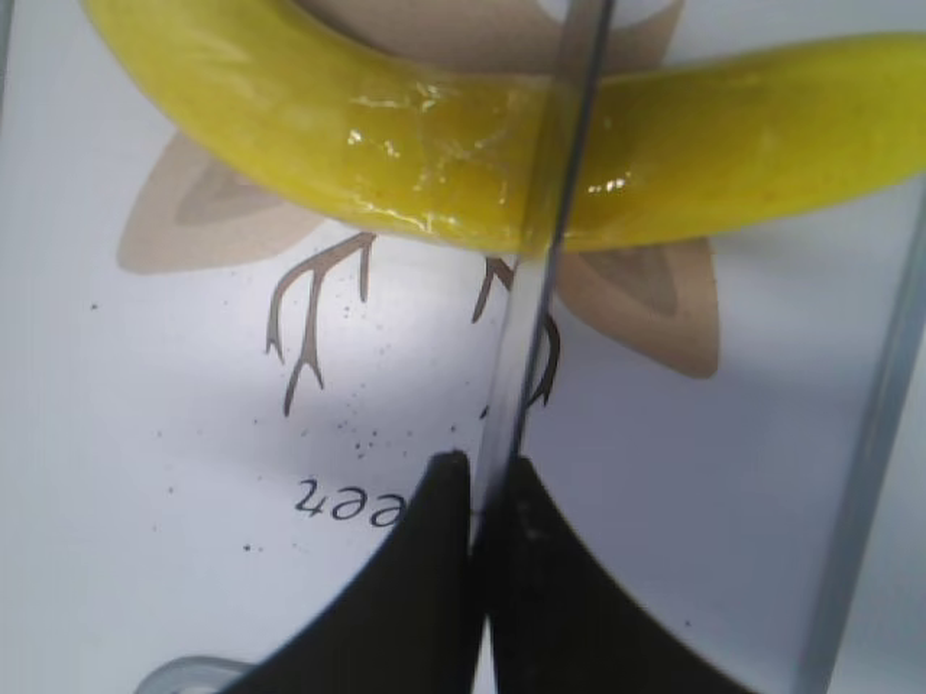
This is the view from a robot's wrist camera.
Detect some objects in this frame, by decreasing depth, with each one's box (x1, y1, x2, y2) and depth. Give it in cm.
1. white cutting board: [0, 0, 926, 694]; 16.6 cm
2. yellow banana: [84, 0, 926, 253]; 12.0 cm

